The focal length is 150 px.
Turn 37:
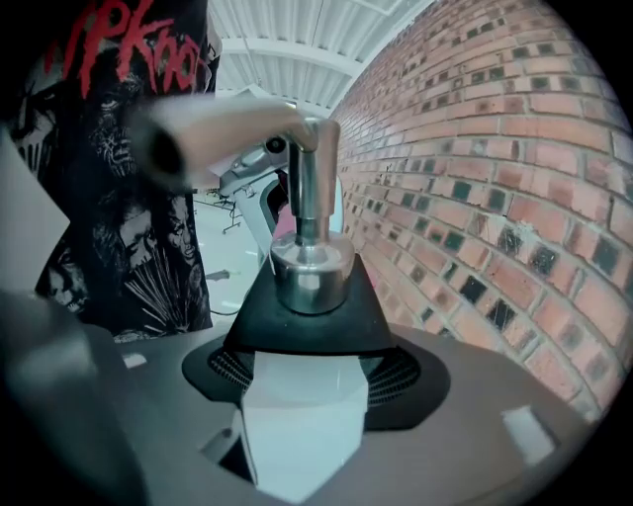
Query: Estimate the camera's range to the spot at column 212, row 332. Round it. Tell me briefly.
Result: 7 cm from the camera.
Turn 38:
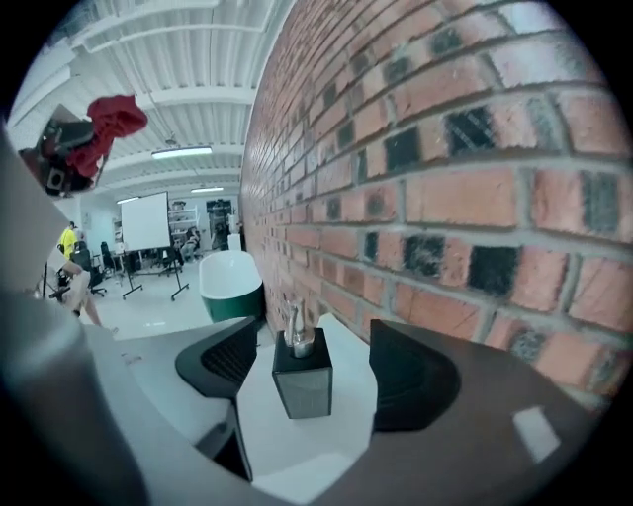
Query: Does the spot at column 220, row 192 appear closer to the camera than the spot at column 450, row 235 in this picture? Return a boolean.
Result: False
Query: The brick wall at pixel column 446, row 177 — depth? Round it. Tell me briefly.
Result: I'd estimate 11 cm.
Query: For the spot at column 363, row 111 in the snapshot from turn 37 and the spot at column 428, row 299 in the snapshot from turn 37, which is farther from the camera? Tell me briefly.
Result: The spot at column 363, row 111 in the snapshot from turn 37 lies farther out.
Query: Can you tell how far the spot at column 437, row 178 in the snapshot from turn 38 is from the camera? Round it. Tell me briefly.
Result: Approximately 12 cm.
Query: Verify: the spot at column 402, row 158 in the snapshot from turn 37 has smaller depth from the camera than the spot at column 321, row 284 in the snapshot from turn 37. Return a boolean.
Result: False
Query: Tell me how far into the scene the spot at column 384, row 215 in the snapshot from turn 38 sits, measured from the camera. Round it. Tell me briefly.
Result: 19 cm.
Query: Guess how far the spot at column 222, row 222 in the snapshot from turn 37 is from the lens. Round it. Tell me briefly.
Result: Around 236 cm.
